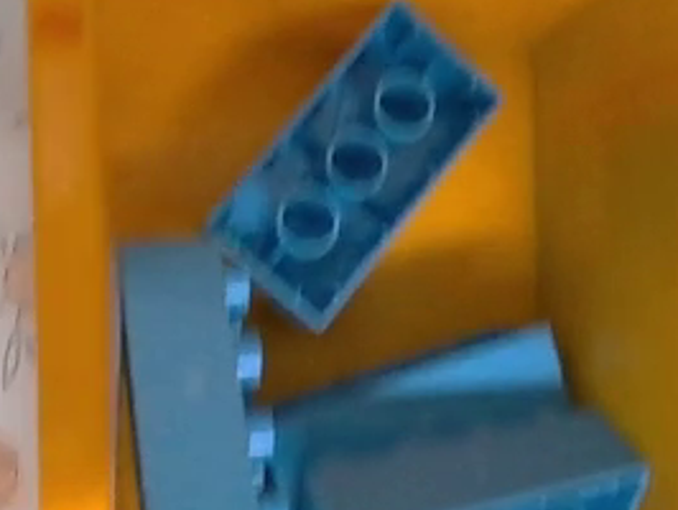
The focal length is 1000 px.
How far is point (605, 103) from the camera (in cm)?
20.1
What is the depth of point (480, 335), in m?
0.234
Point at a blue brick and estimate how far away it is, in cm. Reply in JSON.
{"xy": [401, 103], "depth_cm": 20.8}
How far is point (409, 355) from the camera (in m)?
0.231
